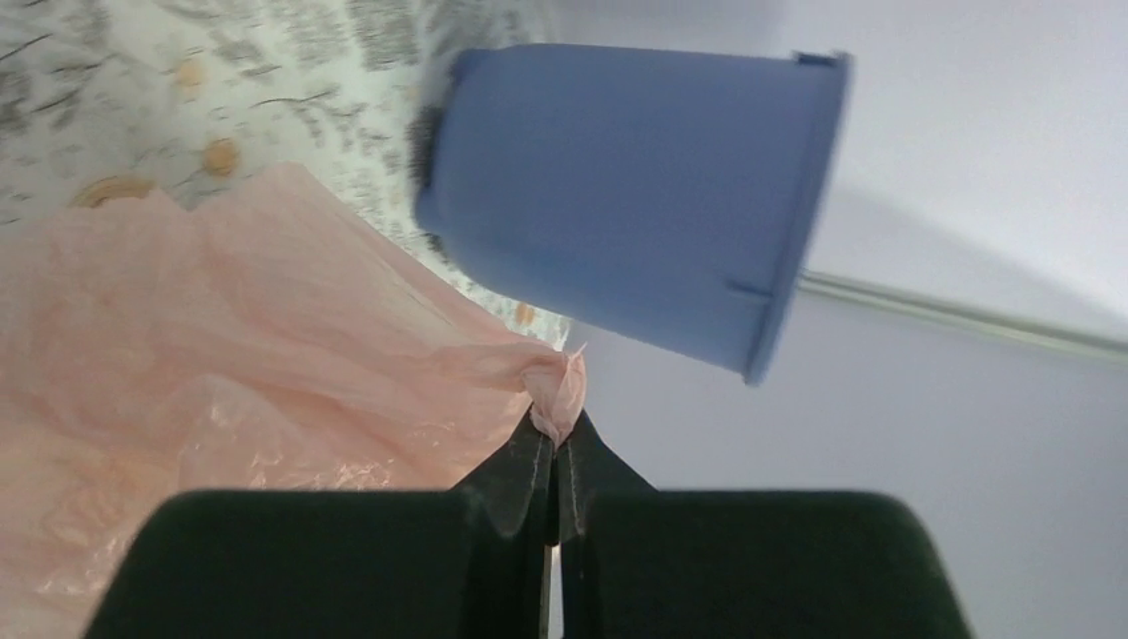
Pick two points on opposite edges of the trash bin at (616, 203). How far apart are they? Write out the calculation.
True size: about 19.4 cm
Edge pixels: (584, 320), (660, 51)
Size in the image = sqrt((660 - 584)^2 + (320 - 51)^2) = 280 px
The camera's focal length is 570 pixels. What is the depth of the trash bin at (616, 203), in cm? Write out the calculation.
Depth = focal length * true size / size in the image = 570 * 19.4 / 280 = 39.5 cm
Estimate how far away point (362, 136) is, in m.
0.357
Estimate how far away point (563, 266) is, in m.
0.395
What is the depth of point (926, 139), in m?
0.588
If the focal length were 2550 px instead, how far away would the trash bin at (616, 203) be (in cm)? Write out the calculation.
Depth = focal length * true size / size in the image = 2550 * 19.4 / 280 = 176.7 cm
